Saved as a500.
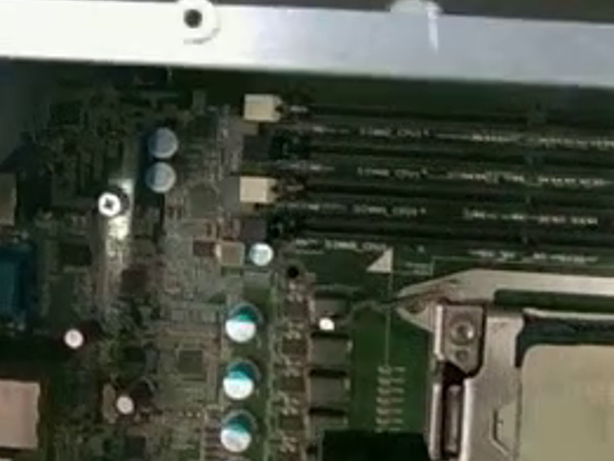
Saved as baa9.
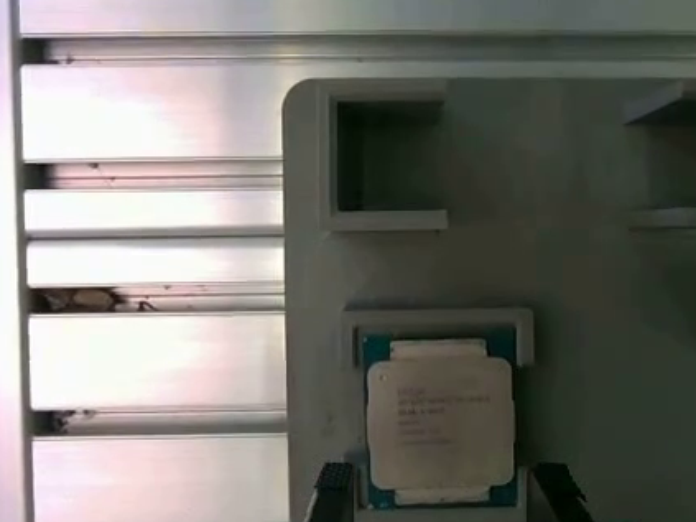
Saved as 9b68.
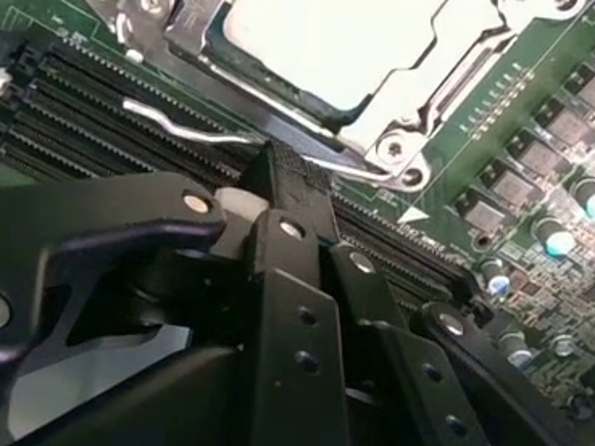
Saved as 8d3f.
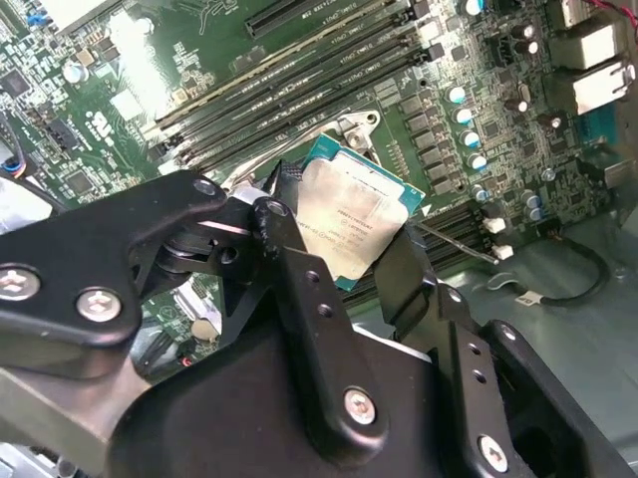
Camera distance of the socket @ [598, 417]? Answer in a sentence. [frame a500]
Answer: The image puts the socket @ [598, 417] at a depth of 24.5 cm.
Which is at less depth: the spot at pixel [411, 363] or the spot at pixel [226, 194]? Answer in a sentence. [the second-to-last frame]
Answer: Of the spot at pixel [411, 363] and the spot at pixel [226, 194], the lower depth value goes to the spot at pixel [411, 363].
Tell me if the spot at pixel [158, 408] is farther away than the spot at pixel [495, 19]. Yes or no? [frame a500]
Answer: yes
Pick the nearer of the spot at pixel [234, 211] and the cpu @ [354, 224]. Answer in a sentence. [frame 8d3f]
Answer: Comparing the spot at pixel [234, 211] and the cpu @ [354, 224], the smaller distance from the camera belongs to the spot at pixel [234, 211].
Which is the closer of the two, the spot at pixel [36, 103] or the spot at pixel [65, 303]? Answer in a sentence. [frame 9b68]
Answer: When the spot at pixel [36, 103] and the spot at pixel [65, 303] are compared by distance to the camera, the closer is the spot at pixel [65, 303].
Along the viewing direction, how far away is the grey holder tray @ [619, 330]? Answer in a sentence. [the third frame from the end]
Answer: The distance between the lens and the grey holder tray @ [619, 330] is 20.2 cm.
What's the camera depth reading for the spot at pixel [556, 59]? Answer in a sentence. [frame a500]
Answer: Measured from the camera, the spot at pixel [556, 59] is 9.5 cm away.
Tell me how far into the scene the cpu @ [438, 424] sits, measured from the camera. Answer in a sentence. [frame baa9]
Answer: The distance between the camera and the cpu @ [438, 424] comes out to 19.1 cm.
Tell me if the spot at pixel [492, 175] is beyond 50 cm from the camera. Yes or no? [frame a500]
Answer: no
